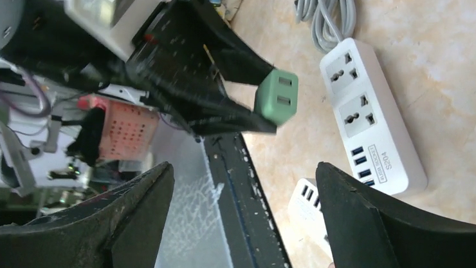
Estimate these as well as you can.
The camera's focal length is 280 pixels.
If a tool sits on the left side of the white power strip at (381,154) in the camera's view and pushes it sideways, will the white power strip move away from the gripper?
yes
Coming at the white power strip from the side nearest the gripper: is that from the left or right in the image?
left
